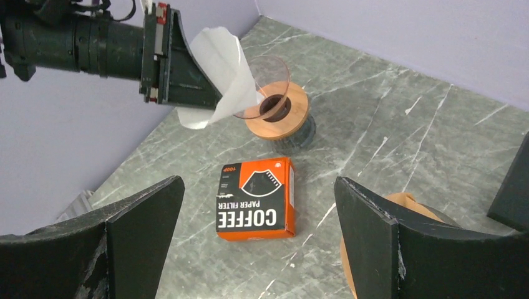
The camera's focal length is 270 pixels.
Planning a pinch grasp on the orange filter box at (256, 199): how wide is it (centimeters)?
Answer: 14.2
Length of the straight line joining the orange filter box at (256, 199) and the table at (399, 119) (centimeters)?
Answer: 31.1
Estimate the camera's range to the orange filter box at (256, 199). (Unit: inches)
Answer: 18.9
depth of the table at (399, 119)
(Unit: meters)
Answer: 0.515
